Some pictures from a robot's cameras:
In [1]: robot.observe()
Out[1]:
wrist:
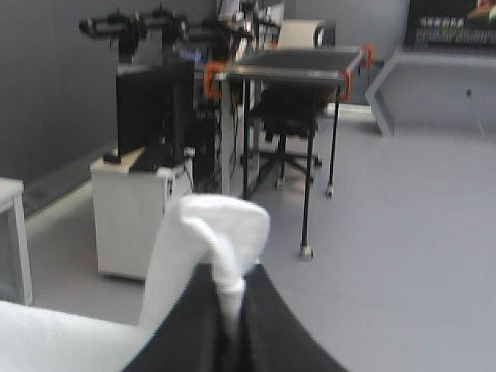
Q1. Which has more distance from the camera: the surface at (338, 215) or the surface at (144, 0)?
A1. The surface at (144, 0).

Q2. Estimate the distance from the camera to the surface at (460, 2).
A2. Approx. 4.27 m.

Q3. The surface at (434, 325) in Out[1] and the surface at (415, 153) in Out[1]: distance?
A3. Approx. 2.46 m.

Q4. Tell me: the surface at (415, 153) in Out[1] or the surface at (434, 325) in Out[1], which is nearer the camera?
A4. The surface at (434, 325) in Out[1].

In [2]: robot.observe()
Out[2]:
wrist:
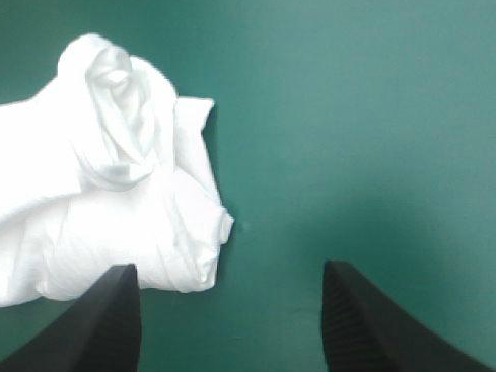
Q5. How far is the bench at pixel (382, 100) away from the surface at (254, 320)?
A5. Approx. 0.12 m.

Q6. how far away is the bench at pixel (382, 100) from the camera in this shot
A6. Approx. 0.24 m.

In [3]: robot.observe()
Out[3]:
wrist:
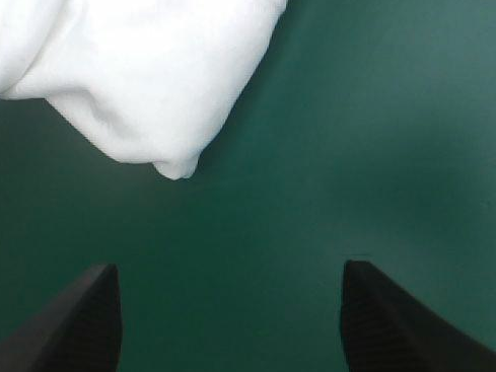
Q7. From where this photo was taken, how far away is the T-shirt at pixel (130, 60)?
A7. Approx. 0.22 m.

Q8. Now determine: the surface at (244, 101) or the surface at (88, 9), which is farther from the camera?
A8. The surface at (244, 101).

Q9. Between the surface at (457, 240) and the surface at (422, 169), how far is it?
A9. Approx. 0.03 m.

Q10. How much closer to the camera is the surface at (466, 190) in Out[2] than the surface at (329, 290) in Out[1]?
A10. 2.29 m.

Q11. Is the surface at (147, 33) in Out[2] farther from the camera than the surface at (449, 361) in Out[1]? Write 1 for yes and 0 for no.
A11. 0

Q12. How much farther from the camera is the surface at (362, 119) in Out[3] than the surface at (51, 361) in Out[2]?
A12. 0.16 m.

